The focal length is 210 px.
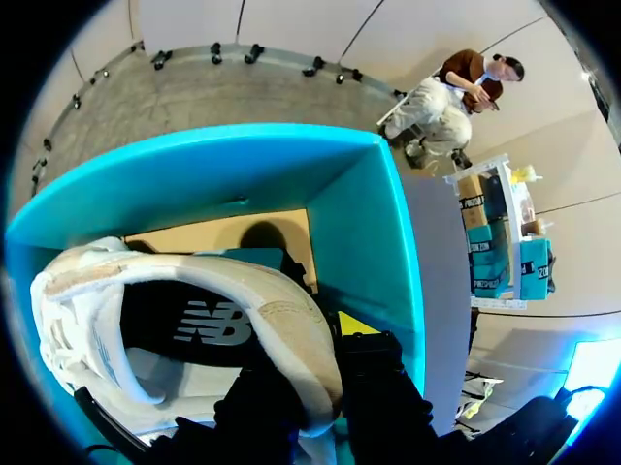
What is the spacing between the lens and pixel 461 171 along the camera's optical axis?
98.6 centimetres

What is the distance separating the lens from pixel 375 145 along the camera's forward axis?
0.10 m

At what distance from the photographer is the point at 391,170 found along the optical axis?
0.10m

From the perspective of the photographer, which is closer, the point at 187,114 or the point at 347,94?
the point at 187,114

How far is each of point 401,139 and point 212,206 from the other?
1647 millimetres

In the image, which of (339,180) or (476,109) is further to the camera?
(476,109)

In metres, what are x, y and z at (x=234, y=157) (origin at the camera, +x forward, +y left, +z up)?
(0.084, 0.042, 0.038)

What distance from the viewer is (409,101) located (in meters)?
1.01

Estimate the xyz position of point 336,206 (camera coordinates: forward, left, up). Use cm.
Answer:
(15.0, -0.9, 2.3)

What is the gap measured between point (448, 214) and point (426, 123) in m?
1.05

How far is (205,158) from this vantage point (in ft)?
0.25

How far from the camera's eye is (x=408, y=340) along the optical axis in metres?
0.09

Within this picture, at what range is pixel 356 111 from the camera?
4.209 ft

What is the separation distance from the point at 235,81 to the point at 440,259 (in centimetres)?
149.9

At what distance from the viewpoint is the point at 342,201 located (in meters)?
0.14

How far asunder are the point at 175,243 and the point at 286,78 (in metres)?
1.49

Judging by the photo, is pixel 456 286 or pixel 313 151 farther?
pixel 456 286
